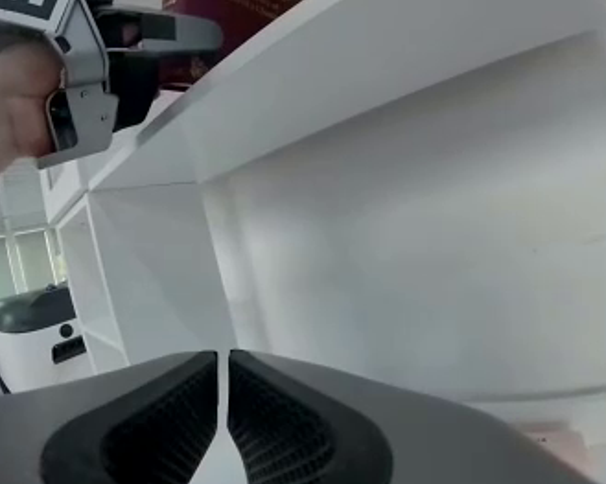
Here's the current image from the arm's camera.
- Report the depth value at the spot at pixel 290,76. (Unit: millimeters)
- 198mm
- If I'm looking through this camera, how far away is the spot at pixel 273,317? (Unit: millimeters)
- 581mm
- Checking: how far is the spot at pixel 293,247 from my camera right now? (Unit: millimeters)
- 523mm
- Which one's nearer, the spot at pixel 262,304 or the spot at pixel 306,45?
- the spot at pixel 306,45
